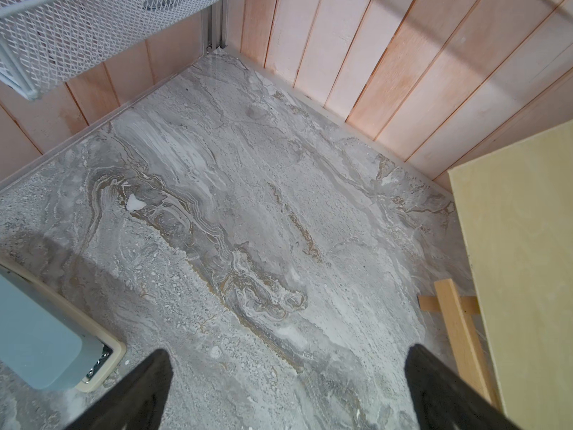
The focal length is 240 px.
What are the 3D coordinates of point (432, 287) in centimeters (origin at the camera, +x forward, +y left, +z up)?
(32.7, -20.1, -9.4)

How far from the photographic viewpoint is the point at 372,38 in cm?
34.2

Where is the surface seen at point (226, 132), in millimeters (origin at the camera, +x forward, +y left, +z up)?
(358, 88, 113)

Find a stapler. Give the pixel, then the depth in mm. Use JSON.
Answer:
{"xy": [15, 316], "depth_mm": 167}

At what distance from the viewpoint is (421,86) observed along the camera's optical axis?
0.353 m

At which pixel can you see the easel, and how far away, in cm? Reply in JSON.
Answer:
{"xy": [453, 320], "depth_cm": 24.9}

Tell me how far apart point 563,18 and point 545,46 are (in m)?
0.024

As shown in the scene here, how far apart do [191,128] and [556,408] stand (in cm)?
46.2

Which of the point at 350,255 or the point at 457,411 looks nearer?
the point at 457,411

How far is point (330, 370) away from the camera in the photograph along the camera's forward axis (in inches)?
9.95

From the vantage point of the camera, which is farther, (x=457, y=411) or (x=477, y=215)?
(x=477, y=215)

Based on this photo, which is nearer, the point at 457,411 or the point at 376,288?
the point at 457,411

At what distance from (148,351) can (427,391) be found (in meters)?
0.236

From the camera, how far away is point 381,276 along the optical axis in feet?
1.038

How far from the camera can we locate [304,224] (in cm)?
32.4

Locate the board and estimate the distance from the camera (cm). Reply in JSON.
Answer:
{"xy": [554, 261], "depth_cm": 20.7}

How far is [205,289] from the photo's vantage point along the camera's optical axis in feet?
0.845

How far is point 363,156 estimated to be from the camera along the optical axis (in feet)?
1.350

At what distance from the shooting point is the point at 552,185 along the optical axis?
0.724 feet

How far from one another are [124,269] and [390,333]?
0.999ft
